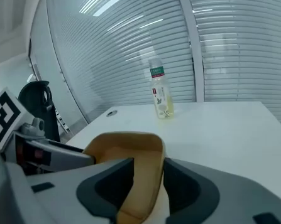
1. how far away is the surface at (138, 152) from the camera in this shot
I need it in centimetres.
14.2 cm
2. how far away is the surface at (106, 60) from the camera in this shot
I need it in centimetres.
49.6 cm
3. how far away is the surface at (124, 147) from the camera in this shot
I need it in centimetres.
15.7 cm
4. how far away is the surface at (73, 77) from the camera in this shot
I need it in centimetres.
73.0 cm
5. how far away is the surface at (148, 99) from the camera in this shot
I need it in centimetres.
49.9 cm
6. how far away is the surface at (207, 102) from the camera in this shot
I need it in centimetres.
32.2 cm
